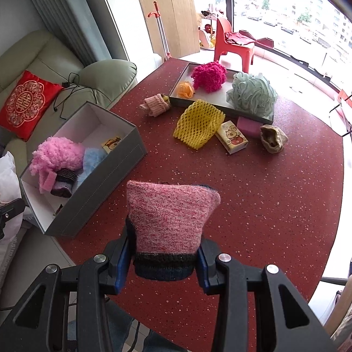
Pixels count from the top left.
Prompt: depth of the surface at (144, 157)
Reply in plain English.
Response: That's 392 mm.

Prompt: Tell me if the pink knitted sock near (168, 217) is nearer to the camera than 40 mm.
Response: No.

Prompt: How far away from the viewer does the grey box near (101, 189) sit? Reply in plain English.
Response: Estimated at 322 mm.

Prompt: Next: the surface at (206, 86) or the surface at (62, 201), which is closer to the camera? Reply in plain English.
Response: That would be the surface at (62, 201).

